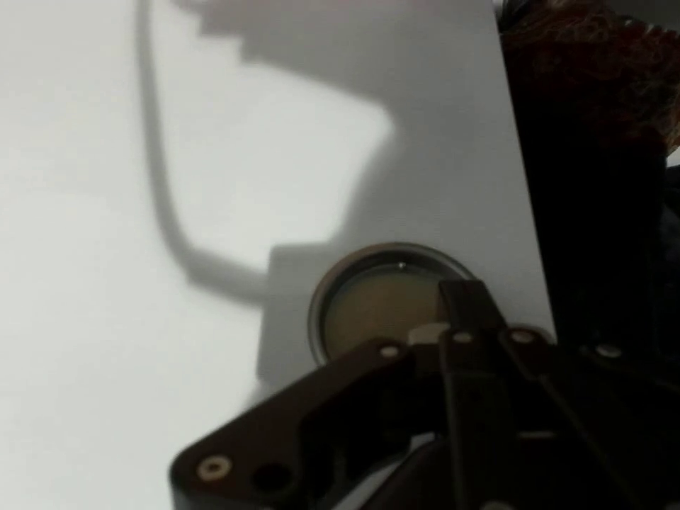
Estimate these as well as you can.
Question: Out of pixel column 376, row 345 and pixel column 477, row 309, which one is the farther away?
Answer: Pixel column 477, row 309

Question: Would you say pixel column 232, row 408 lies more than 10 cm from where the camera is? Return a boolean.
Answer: True

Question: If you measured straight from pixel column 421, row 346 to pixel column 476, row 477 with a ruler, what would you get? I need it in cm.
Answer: 6 cm

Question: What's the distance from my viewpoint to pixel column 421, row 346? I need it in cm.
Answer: 13 cm

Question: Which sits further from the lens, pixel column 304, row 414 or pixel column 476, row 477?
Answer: Pixel column 304, row 414

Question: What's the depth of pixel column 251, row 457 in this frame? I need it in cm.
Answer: 9 cm

